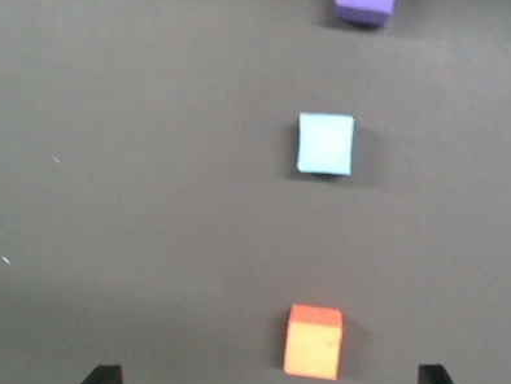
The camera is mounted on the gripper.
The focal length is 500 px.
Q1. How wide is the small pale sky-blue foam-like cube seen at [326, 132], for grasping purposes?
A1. It measures about 5.7 centimetres.

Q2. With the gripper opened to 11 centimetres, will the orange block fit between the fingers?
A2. yes

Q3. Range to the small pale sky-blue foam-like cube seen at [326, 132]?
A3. It's roughly 54.9 centimetres from the lens.

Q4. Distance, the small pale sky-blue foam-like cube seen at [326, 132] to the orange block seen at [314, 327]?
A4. Roughly 22.1 centimetres.

